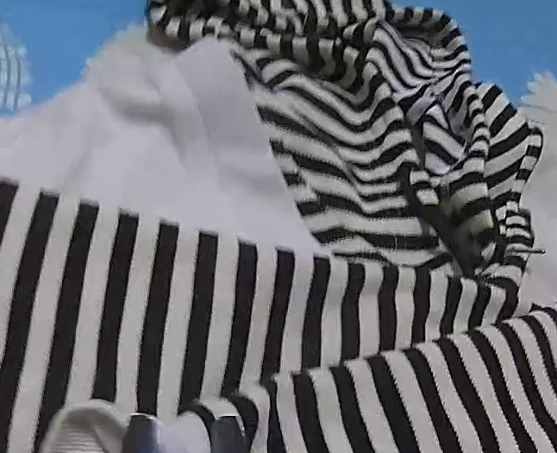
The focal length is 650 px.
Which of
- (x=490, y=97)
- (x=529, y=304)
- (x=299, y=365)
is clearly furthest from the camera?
(x=490, y=97)

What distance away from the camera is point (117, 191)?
25.8 centimetres

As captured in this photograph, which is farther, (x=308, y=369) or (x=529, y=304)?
(x=529, y=304)

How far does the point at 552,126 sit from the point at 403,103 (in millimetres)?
166

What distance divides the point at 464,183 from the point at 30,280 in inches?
8.52

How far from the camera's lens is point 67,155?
0.258 metres

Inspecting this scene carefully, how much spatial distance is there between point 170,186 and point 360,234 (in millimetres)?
88

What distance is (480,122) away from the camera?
1.133 feet

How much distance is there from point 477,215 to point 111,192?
176mm

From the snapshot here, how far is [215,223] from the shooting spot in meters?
0.268

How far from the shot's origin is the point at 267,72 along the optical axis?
0.344 meters

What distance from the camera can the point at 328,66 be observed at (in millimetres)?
369

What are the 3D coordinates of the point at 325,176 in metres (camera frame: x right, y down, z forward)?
(0.022, -0.024, 0.303)

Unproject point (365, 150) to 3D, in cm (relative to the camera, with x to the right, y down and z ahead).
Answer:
(4.7, -4.1, 34.2)

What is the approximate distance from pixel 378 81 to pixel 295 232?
4.69 inches

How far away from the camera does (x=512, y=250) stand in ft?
1.017

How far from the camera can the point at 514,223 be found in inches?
12.85

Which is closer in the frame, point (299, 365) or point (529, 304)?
point (299, 365)

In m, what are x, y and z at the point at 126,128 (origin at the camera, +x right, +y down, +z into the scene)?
(-0.068, -0.045, 0.283)

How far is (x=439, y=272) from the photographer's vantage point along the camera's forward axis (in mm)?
267

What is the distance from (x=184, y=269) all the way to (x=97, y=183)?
5.7 centimetres

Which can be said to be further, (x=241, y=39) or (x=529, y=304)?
(x=241, y=39)

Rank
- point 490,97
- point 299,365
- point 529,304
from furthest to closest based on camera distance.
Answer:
point 490,97 > point 529,304 > point 299,365
